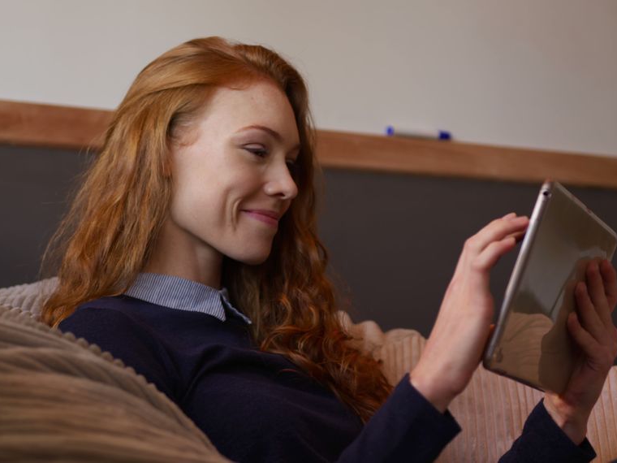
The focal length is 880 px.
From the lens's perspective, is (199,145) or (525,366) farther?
(199,145)

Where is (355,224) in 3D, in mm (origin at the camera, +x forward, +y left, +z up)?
(1833, -99, 14)

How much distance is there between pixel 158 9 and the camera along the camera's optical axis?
170 centimetres

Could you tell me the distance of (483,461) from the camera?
4.11ft

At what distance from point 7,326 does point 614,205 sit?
1.64 meters

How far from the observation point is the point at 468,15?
1.93m

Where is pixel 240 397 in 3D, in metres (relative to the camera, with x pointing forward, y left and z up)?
(0.96, 0.07, -0.18)

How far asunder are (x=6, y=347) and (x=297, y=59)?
1235 millimetres

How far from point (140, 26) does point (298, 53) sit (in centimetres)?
32

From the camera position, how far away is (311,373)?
3.72 feet

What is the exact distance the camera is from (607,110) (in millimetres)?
2024

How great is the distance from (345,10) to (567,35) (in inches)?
21.4

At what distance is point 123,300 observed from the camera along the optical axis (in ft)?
3.67

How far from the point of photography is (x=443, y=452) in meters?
1.24

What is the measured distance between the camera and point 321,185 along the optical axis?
67.7 inches

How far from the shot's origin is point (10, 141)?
1.59 meters

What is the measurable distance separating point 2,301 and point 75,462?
30.4 inches

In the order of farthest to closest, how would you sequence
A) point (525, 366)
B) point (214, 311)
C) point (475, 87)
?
point (475, 87) → point (214, 311) → point (525, 366)

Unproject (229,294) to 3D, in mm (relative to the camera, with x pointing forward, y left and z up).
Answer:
(1303, 118, -94)

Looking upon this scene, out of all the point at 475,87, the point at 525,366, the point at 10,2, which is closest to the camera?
the point at 525,366

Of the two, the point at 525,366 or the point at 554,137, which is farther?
the point at 554,137

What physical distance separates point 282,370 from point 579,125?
3.91 feet

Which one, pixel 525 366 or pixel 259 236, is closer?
pixel 525 366
